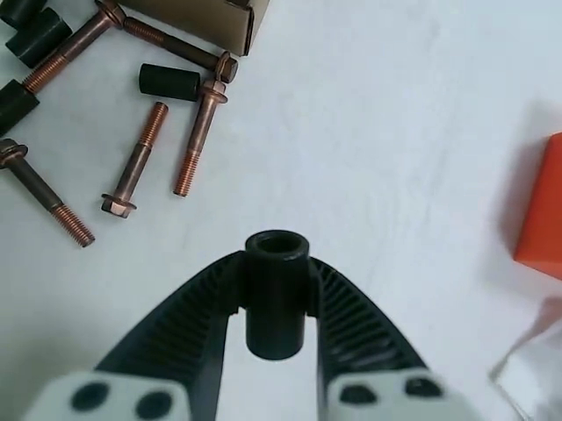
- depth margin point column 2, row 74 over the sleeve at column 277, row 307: 116 mm.
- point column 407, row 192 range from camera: 275 mm.
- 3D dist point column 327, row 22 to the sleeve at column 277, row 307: 224 mm.
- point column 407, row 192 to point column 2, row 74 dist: 268 mm.
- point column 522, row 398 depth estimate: 274 mm.
